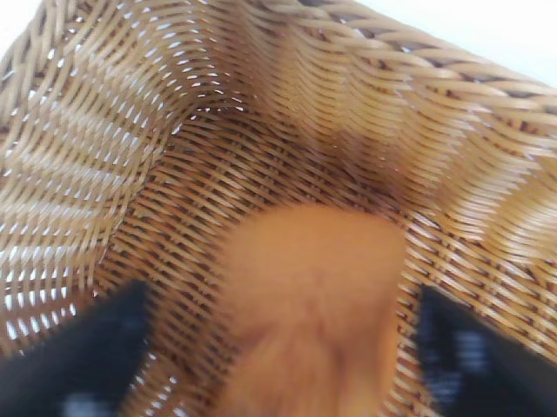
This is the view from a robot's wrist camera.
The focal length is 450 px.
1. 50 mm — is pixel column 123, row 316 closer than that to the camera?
no
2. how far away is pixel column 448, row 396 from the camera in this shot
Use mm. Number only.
104
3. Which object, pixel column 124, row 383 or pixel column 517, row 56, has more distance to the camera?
pixel column 517, row 56
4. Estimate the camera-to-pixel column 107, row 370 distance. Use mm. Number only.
99
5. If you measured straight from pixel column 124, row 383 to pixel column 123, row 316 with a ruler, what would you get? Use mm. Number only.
17
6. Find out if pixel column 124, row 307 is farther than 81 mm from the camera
yes
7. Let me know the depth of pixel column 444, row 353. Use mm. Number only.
106
